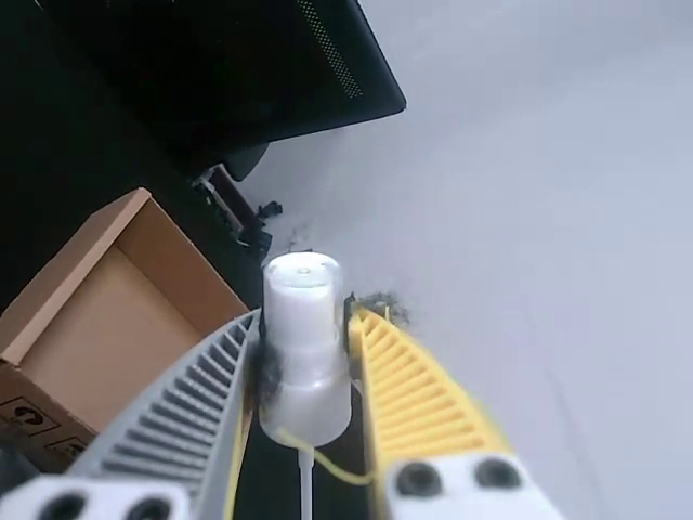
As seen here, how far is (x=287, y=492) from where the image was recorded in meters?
0.44

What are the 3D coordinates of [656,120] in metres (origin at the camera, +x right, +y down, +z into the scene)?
(0.520, -0.214, 0.797)

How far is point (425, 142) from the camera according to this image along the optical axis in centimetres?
121.5

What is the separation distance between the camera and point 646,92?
0.82 meters

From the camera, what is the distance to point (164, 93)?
23.15 inches

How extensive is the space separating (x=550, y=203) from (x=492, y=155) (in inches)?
7.80

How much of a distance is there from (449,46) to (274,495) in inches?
45.95

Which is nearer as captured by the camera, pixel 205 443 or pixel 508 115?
pixel 205 443

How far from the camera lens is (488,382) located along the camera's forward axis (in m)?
0.82

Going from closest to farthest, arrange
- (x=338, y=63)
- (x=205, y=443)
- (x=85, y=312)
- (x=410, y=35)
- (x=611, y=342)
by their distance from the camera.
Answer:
1. (x=205, y=443)
2. (x=85, y=312)
3. (x=338, y=63)
4. (x=611, y=342)
5. (x=410, y=35)

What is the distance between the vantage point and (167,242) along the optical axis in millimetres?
347

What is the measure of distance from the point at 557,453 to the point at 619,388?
0.13m

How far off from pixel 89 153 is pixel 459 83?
38.92 inches

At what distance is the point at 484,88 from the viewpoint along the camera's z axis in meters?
1.12

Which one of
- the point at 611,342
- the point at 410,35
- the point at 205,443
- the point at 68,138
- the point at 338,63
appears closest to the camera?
the point at 205,443

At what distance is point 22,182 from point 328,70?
28.5cm

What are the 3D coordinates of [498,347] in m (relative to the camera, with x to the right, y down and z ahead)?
(0.278, 0.160, 0.840)

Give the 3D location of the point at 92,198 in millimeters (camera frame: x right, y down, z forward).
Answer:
(-188, -42, 382)

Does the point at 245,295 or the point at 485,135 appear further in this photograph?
the point at 485,135

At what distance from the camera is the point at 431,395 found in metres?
0.09

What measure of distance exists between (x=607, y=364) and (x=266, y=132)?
58.4cm

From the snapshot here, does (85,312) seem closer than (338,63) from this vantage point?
Yes

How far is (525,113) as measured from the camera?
1.00 meters
